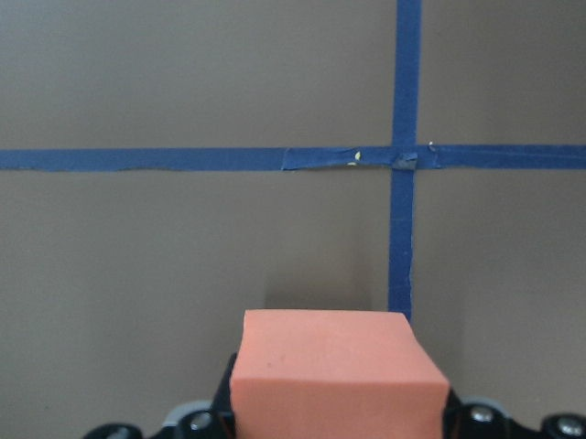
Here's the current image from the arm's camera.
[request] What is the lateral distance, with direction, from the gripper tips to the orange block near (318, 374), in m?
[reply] 0.005 m to the left
